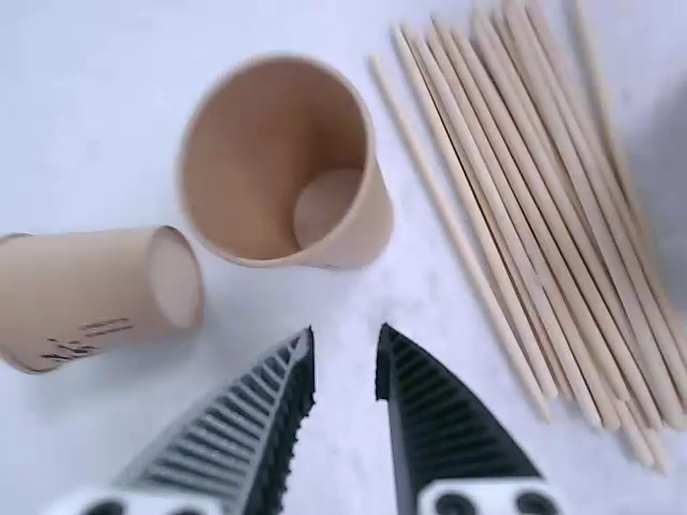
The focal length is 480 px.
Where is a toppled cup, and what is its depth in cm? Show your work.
Location: (90, 291)
Edges: (95, 232), (103, 350)
Size in pixels = √((103 - 95)² + (350 - 232)²) = 118 px
True size ≈ 6.3 cm
Distance = focal length · true size / size in pixels = 480 · 6.3 / 118 = 25.6 cm
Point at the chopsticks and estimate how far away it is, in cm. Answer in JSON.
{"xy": [527, 203], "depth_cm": 22.9}
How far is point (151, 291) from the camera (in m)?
0.234
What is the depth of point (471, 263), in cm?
23.4
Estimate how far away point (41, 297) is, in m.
0.238
